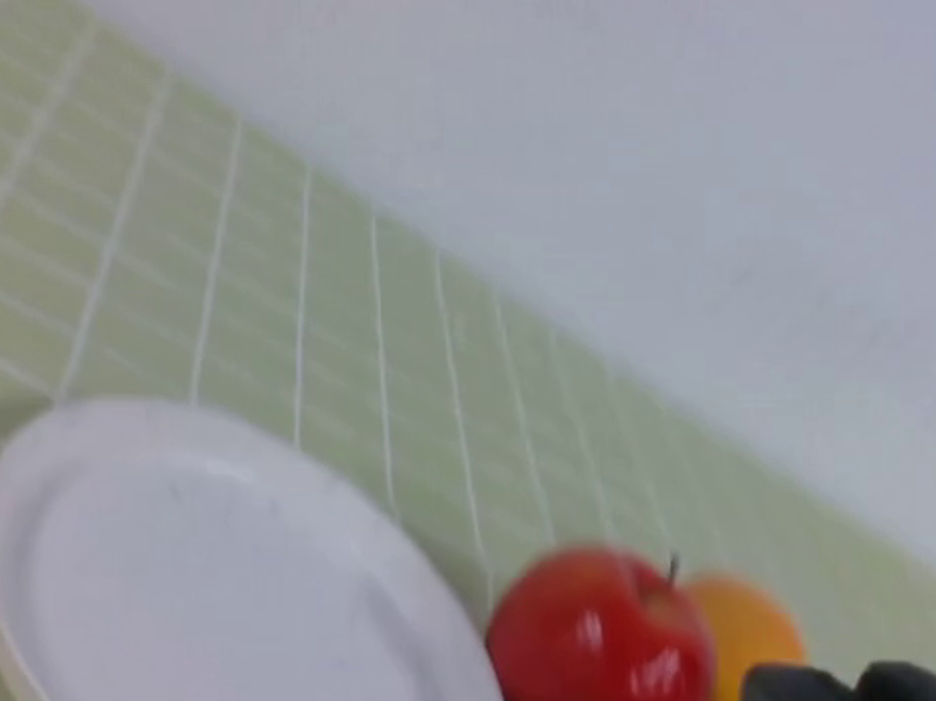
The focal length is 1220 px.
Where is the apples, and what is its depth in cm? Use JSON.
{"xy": [598, 651], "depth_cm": 40.0}
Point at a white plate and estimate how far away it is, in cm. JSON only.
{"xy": [242, 639], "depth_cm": 38.2}
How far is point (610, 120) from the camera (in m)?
0.74
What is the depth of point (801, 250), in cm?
77.9
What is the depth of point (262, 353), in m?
0.53
